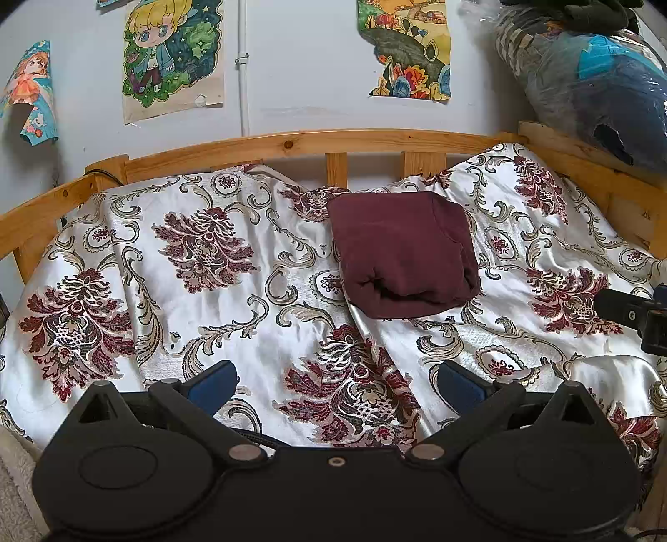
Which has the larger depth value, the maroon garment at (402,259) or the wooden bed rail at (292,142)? The wooden bed rail.
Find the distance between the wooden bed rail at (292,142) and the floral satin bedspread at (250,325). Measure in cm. Roughly 44.7 centimeters.
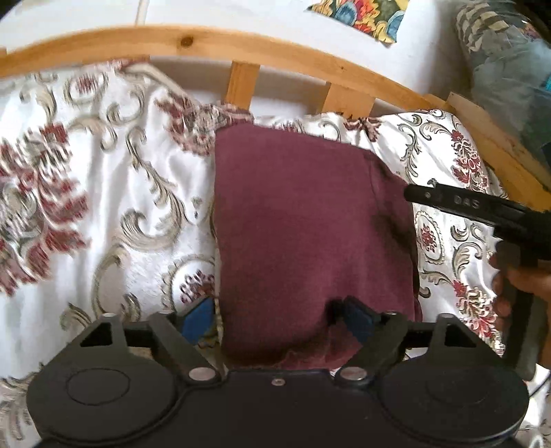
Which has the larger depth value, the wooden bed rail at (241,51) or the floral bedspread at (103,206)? The wooden bed rail.
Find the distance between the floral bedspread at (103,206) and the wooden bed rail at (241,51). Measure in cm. Roughly 32.1 centimeters.
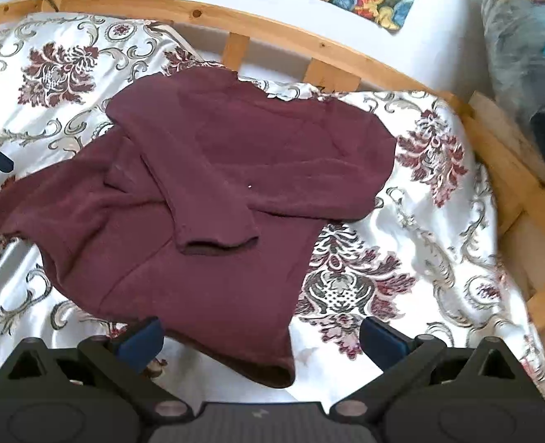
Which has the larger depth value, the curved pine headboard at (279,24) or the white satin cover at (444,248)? The curved pine headboard.
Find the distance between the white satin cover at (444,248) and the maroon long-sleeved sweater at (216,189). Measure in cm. Roughly 32.0 centimeters.
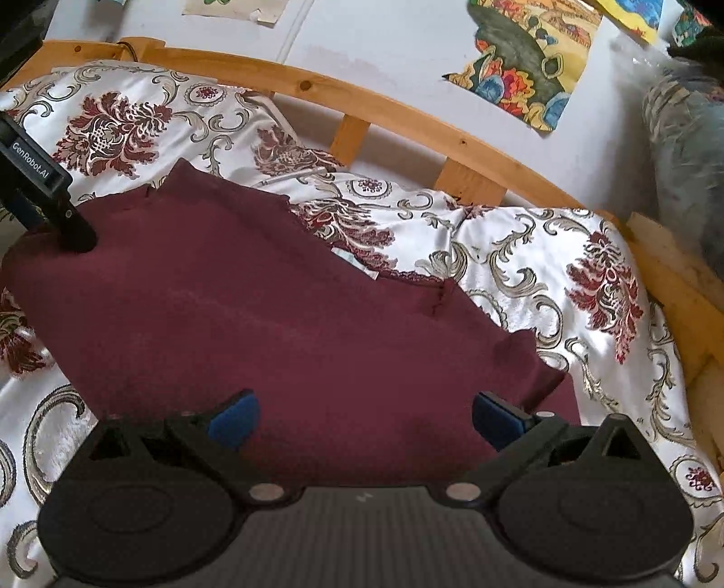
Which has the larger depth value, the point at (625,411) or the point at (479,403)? The point at (625,411).
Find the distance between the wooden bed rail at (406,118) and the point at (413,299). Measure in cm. Roughly 36.0 centimeters.
